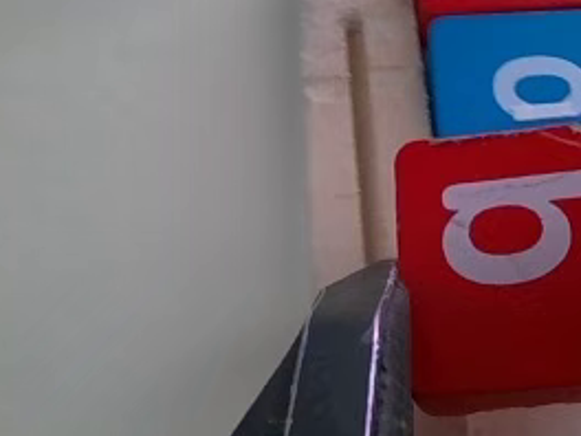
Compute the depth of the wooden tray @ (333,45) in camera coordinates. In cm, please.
Around 14.3 cm
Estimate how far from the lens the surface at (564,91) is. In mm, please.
Around 124 mm
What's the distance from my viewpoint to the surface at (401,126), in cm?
Around 13.2 cm
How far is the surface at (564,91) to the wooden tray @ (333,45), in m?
Around 0.039 m
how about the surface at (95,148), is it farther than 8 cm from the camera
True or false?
True
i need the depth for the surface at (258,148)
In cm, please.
Around 14.0 cm
